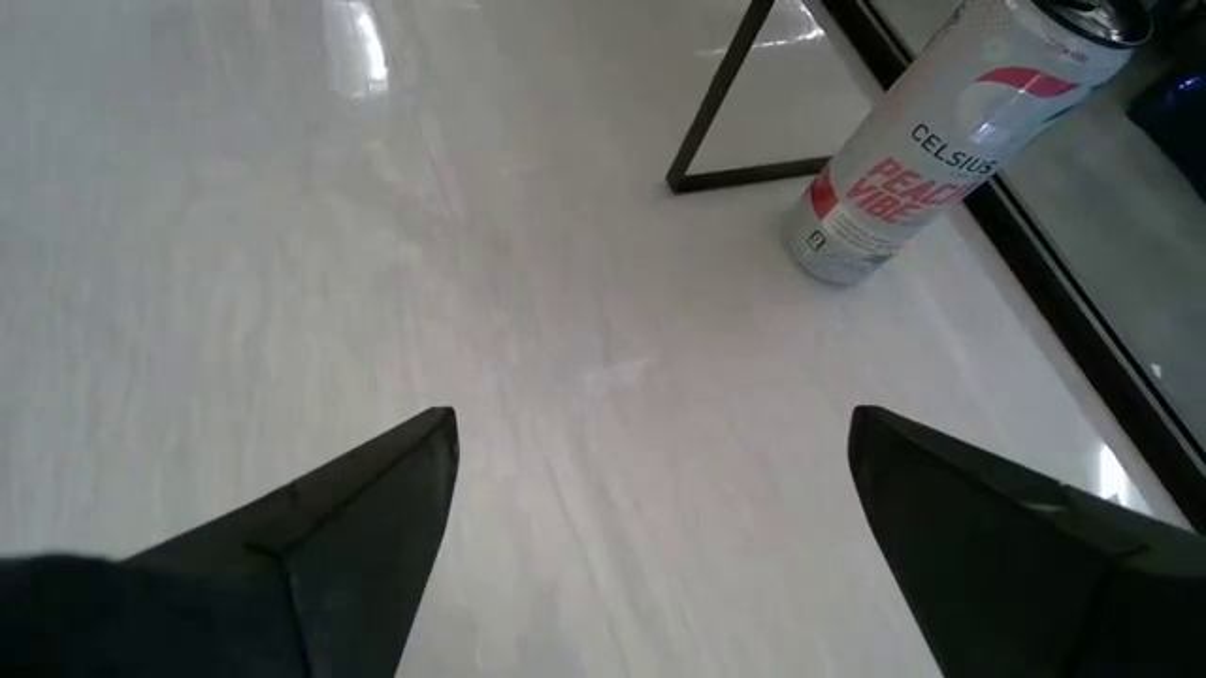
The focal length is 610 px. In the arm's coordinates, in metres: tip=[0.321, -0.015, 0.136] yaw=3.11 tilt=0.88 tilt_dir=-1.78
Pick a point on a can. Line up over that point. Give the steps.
Can: at (1010, 64)
Going straight down, the gripper lands at: (554, 563)
Offset right in the picture ≈ 0.136 m
Offset up in the picture ≈ 0.147 m
Picture right, in the arm's axes = (cos(yaw), sin(yaw)) = (cos(3.11), sin(3.11)) = (-1.000, 0.032)
Picture up, in the arm's axes = (-sin(yaw), cos(yaw)) = (-0.032, -1.000)
Move = offset right × picture right + offset up × picture up = 0.136 × (-1.000, 0.032) + 0.147 × (-0.032, -1.000) = (-0.141, -0.143) m
New position = tip + move = (0.321, -0.015) + (-0.141, -0.143) = (0.180, -0.158) m
Length of the move = √((-0.141)² + (-0.143)²) = 0.201 m
Lined up to begin with (within 0.02 m)? 0.201 ≥ 0.02, so no
